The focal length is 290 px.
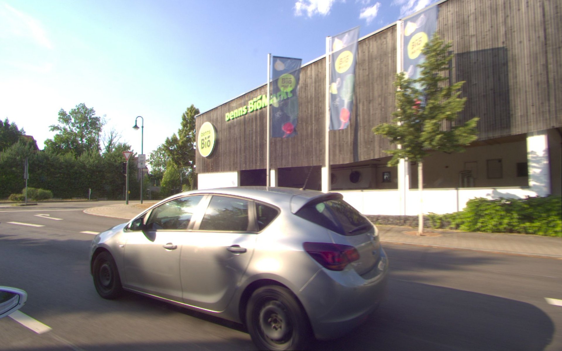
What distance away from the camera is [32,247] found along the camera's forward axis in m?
6.98

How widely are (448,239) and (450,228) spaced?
6.13ft

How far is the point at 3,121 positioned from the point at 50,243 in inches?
2435

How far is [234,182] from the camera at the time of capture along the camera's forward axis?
76.6 feet

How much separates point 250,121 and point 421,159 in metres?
14.9

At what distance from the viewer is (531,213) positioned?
8.43 meters

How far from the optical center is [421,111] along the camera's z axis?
8971 mm

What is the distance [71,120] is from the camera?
61.4m

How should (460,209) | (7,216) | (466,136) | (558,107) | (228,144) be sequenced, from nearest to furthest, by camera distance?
1. (466,136)
2. (558,107)
3. (460,209)
4. (7,216)
5. (228,144)

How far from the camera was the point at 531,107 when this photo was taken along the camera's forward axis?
969 centimetres

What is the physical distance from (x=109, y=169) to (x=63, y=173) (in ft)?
18.9

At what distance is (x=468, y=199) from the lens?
36.6ft

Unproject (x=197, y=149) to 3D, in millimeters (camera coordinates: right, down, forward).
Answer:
(-8203, -2915, 28052)

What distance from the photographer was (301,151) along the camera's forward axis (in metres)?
17.6

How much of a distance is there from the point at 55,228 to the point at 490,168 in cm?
2045

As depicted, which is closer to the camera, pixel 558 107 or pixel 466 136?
pixel 466 136

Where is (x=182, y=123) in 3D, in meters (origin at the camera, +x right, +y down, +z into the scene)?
(-10.56, -5.86, 30.56)

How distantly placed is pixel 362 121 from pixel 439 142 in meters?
7.02

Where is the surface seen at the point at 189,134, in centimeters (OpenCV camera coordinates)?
(-972, -474, 3048)

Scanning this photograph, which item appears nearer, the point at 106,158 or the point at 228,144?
the point at 228,144

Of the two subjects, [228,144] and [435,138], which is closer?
[435,138]

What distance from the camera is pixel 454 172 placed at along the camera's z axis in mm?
17038

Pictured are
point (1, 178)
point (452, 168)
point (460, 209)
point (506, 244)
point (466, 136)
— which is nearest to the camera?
point (506, 244)
